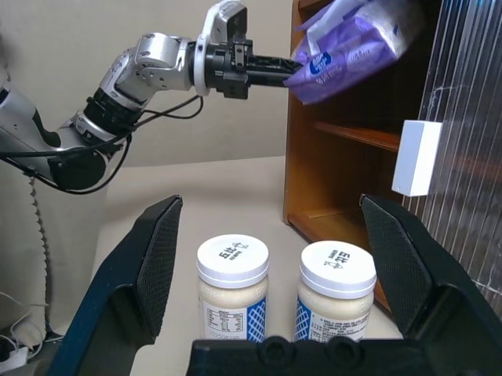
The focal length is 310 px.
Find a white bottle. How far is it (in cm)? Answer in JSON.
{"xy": [339, 273], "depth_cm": 21.5}
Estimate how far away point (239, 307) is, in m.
0.23
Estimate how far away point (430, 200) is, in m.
0.24
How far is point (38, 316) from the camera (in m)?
1.05
